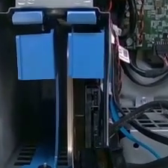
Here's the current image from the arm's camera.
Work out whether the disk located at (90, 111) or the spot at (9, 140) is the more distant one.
spot at (9, 140)
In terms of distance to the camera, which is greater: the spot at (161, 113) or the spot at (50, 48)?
spot at (161, 113)
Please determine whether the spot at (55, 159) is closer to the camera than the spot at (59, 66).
No.
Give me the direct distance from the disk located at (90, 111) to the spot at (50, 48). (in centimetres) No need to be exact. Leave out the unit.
4
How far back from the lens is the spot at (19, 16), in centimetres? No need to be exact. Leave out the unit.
16
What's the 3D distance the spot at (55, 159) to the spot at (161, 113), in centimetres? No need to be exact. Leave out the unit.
12
